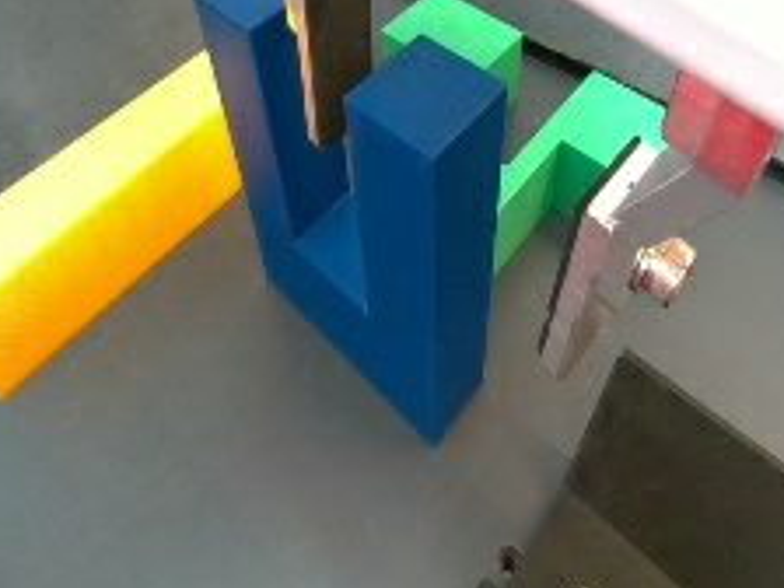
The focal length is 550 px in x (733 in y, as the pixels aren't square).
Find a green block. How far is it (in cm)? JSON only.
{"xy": [495, 47], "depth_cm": 27.5}
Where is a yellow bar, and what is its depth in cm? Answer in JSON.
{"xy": [47, 253], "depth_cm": 21.3}
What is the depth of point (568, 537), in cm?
17.8
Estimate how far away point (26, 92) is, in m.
0.276
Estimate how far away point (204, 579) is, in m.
0.182
